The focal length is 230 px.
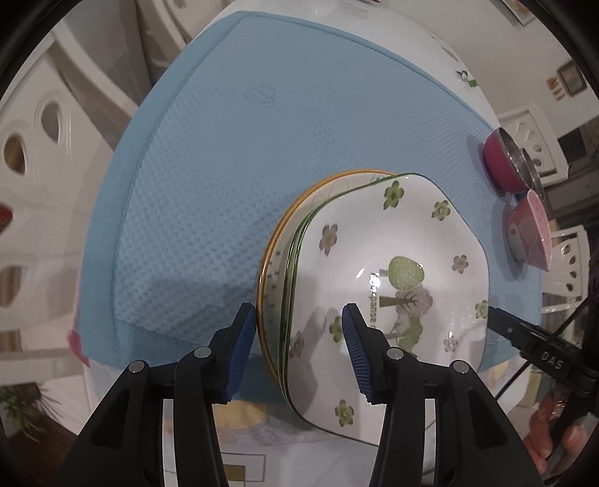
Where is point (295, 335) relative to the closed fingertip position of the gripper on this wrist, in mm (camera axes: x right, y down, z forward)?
(-1, 10, -17)

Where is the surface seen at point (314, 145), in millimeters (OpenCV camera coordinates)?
(15, -90, 185)

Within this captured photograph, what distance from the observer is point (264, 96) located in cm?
18.3

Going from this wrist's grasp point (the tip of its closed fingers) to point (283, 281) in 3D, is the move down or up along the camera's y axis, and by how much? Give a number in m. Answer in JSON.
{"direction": "up", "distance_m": 0.019}

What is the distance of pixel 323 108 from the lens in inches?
7.74

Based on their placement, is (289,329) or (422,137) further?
(422,137)

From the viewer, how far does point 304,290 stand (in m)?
0.121

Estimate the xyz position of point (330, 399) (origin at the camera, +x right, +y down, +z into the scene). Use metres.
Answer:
(0.019, 0.087, 0.114)

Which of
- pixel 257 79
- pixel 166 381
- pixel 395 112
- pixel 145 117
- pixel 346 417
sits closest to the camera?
pixel 166 381

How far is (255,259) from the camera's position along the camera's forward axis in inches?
6.14

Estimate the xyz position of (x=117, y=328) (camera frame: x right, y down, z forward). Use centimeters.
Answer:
(-12.8, 5.6, 11.9)

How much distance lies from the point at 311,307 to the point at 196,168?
13.0 cm

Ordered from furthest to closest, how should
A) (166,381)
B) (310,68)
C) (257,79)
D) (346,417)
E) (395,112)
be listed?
(395,112) > (310,68) > (257,79) > (346,417) > (166,381)

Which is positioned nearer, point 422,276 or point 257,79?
point 422,276

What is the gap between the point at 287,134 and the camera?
0.591ft

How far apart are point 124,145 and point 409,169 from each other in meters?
0.274

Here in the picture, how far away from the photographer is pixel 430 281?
160 millimetres

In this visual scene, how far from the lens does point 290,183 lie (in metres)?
0.172

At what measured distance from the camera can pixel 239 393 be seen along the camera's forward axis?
136 millimetres

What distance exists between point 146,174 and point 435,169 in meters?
0.293

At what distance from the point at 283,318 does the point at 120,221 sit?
0.449 feet

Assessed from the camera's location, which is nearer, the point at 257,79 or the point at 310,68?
the point at 257,79

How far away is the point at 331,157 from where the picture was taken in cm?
18.7

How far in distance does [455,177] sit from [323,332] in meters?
0.261

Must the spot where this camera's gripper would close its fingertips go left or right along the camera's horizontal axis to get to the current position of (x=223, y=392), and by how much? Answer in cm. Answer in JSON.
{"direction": "left", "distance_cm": 2.4}

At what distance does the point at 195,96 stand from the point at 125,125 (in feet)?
0.576

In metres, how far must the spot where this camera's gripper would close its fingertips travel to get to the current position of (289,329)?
0.020
